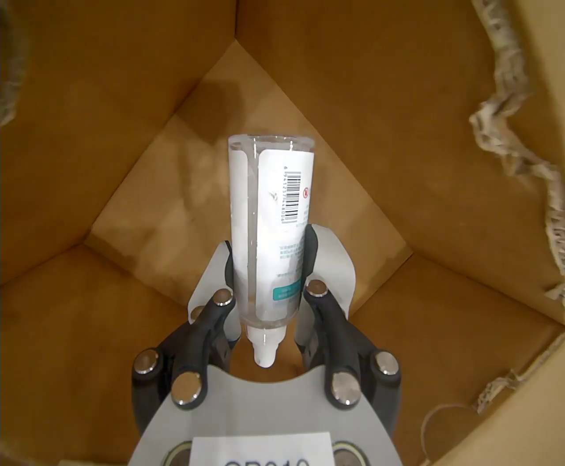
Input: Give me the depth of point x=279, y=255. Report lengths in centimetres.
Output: 9.6
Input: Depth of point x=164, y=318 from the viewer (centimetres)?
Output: 20.3
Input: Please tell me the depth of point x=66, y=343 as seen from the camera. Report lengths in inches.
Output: 5.1
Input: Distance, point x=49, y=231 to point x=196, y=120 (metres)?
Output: 0.137
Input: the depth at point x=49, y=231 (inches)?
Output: 5.4
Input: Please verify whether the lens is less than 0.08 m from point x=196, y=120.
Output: No
